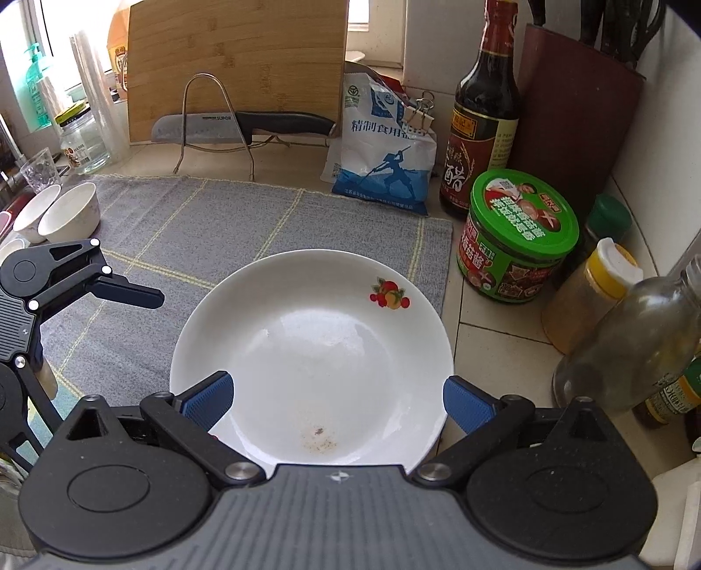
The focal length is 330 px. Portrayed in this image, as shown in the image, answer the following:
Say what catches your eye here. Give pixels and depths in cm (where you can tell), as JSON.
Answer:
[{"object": "wire rack", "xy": [228, 109]}, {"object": "bamboo cutting board", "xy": [237, 62], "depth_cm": 32.1}, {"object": "top plate", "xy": [307, 351], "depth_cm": 24.4}]

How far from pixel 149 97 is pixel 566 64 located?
0.536 metres

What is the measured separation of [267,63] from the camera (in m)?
0.318

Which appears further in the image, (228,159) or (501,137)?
(228,159)

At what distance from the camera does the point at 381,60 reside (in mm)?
403

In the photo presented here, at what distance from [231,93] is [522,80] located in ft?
1.122

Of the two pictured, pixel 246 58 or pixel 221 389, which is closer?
pixel 221 389

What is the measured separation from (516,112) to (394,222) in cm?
17.4

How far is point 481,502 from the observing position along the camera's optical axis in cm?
4.4

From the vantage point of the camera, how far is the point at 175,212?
0.368 metres

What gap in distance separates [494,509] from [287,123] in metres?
0.400

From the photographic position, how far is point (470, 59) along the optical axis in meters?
0.284

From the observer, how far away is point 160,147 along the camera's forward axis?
0.505m

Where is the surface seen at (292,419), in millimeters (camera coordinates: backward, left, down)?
(-214, 34, 82)

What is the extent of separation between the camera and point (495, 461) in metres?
0.055

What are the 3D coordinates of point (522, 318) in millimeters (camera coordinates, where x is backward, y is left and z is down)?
(-265, -166, 16)

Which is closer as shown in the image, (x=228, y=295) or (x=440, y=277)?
(x=228, y=295)

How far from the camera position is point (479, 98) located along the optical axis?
23.5cm
